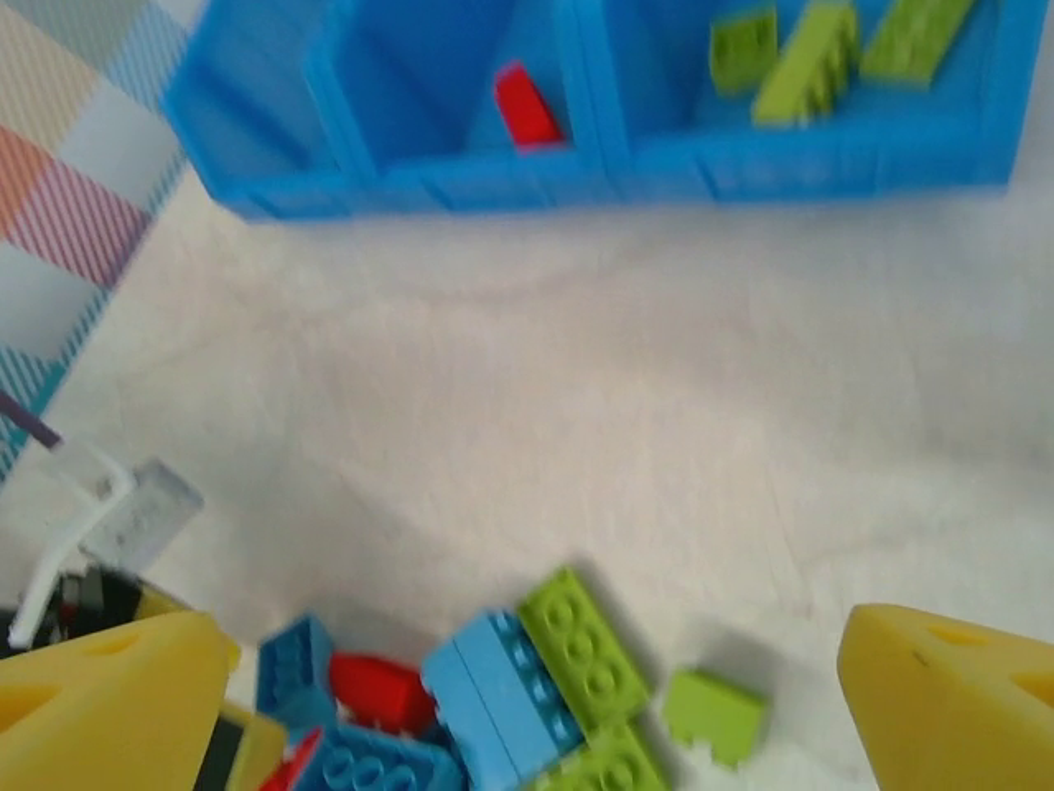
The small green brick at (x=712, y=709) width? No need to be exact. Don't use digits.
twenty-one millimetres

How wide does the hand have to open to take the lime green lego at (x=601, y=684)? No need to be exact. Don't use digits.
thirty-three millimetres

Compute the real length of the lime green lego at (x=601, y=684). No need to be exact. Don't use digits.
sixty-four millimetres

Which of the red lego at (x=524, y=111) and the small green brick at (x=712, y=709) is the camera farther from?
the red lego

